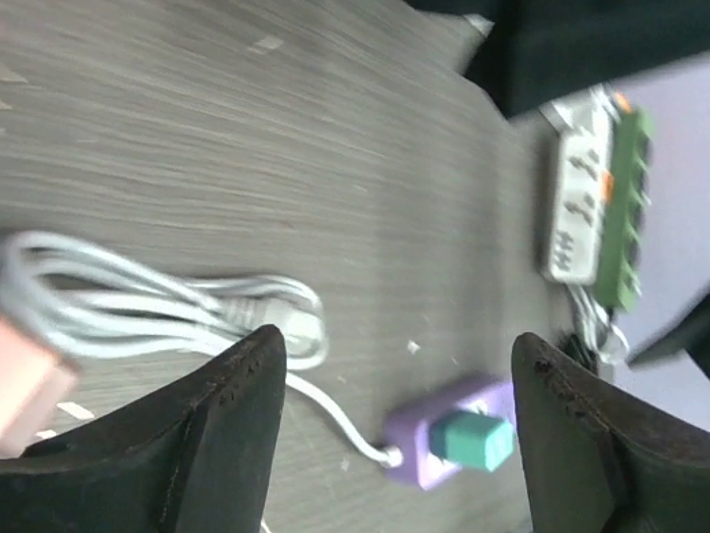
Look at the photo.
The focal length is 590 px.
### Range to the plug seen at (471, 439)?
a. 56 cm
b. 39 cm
b. 39 cm

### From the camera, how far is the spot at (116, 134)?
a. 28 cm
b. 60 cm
a. 28 cm

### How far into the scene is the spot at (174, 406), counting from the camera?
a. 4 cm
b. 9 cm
b. 9 cm

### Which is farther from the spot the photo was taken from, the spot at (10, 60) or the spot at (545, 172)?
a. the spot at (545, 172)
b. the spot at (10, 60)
a. the spot at (545, 172)

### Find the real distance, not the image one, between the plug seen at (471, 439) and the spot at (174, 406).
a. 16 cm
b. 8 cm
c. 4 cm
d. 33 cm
d. 33 cm

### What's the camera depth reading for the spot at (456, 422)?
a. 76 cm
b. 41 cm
b. 41 cm

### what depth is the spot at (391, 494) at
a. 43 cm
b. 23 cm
a. 43 cm

